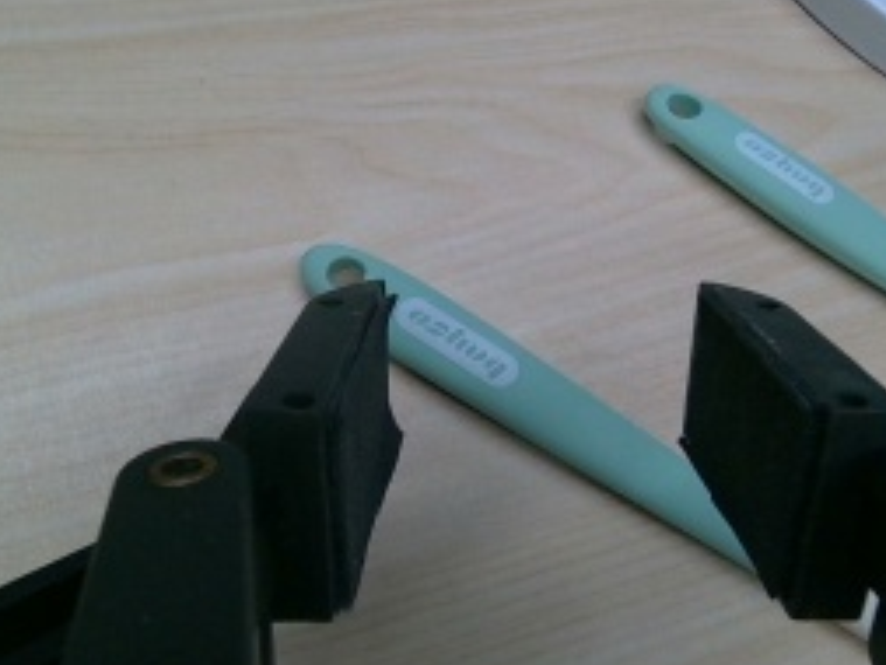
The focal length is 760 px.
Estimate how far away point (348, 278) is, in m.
0.146
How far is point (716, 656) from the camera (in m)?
0.127
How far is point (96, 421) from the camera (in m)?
0.128
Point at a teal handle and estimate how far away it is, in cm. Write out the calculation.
Location: (450, 348)
Endpoints: (515, 430), (556, 369)
Span in the image = sqrt((556 - 515)**2 + (430 - 369)**2) = 73 px
Physical span ~ 1.3 cm
Distance from the camera = focal length * physical span / span in the image = 760 * 1.3 / 73 = 13.5 cm
